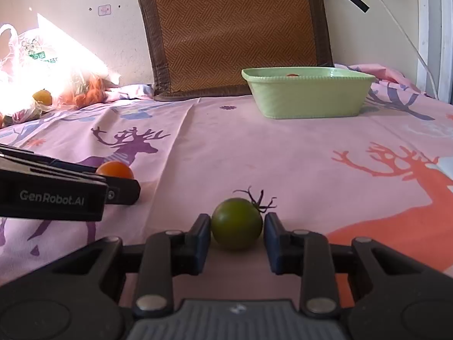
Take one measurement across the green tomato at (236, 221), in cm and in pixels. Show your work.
Actual span ≈ 2.6 cm
Edge pixels: (236, 197), (236, 250)
Span in pixels = 250 − 197 = 53 px
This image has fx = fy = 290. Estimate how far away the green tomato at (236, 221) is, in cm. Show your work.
Depth = focal length × actual span ÷ span in pixels = 290 × 2.6 ÷ 53 = 14.2 cm
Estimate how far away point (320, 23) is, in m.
0.55
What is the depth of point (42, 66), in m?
0.53
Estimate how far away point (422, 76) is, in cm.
58.2
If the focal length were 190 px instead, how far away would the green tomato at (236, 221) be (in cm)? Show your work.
Depth = focal length × actual span ÷ span in pixels = 190 × 2.6 ÷ 53 = 9.3 cm
